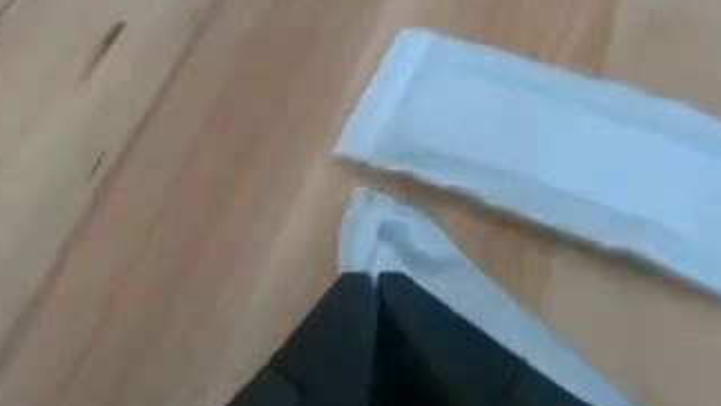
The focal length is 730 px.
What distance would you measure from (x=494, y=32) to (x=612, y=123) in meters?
0.030

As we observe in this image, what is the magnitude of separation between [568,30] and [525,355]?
0.227 feet

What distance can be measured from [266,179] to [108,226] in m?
0.029

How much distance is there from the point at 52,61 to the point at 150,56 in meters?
0.020

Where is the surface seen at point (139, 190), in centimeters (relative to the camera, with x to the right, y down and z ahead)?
(-3.9, -0.2, 12.6)

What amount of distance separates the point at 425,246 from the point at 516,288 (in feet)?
0.053

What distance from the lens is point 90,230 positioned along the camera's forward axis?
12.2 cm

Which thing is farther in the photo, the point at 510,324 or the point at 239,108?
the point at 239,108

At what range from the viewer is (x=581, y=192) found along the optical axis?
12.7 cm

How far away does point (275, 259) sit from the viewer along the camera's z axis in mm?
120

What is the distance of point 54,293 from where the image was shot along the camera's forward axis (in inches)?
4.57

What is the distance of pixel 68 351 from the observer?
0.364ft

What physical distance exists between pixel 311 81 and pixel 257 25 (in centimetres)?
1.9

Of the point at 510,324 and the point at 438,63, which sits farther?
the point at 438,63

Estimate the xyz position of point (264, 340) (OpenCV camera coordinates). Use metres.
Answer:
(-0.015, 0.021, 0.113)

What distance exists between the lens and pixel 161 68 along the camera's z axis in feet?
0.461

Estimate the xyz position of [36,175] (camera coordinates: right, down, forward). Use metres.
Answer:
(-0.059, -0.005, 0.127)

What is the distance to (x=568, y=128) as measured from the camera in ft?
0.440

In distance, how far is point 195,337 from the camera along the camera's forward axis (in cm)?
11.3

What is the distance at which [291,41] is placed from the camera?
144 millimetres
